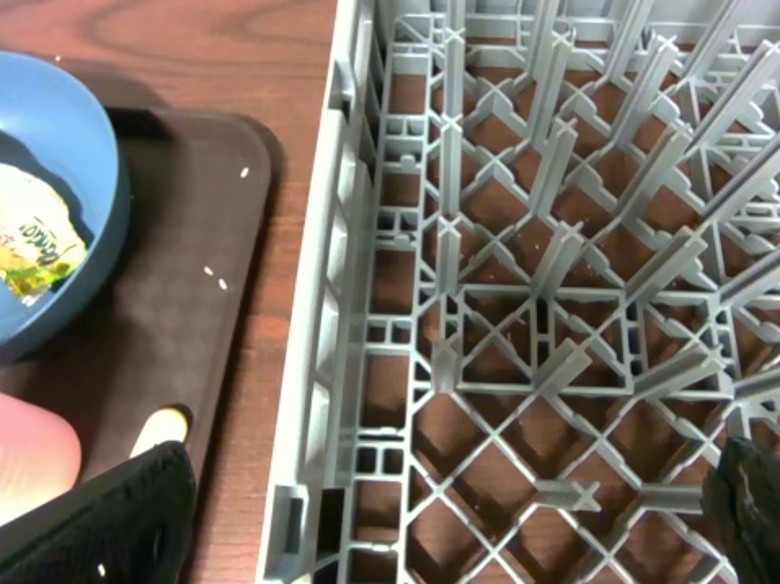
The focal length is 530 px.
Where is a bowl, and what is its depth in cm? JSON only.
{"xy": [26, 113], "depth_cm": 32.5}
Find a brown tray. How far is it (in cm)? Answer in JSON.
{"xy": [134, 361], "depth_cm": 29.4}
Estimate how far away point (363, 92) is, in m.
0.279
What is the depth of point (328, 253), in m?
0.218
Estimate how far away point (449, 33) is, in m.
0.312
